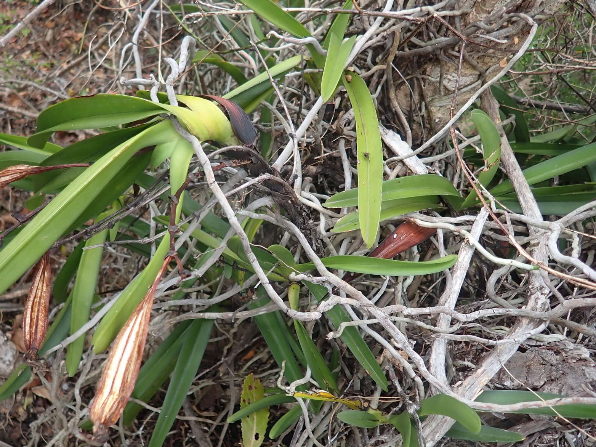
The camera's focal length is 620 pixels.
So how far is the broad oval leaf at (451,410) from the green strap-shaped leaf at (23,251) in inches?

9 inches

